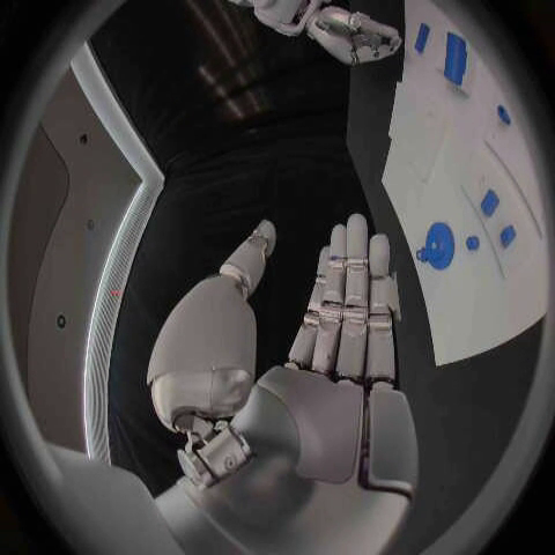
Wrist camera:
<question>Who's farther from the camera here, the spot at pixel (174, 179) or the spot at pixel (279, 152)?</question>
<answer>The spot at pixel (174, 179)</answer>
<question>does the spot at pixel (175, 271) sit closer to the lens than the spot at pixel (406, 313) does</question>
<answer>No</answer>
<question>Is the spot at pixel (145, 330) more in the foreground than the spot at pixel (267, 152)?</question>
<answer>Yes</answer>
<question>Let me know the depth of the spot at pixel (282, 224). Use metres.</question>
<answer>About 0.823 m</answer>
